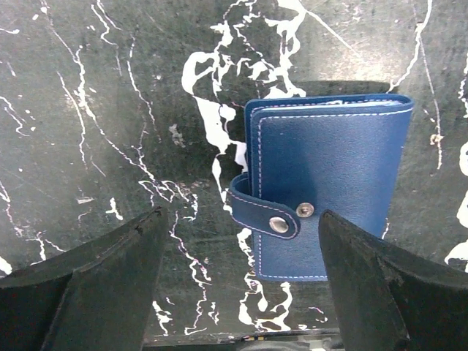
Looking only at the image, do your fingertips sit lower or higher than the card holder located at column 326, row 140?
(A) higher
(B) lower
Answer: B
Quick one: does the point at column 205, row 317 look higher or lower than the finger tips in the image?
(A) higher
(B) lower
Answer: B
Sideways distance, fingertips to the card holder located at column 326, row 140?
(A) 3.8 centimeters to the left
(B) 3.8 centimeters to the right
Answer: B
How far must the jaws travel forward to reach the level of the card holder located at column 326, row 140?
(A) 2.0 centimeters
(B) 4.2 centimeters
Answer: A
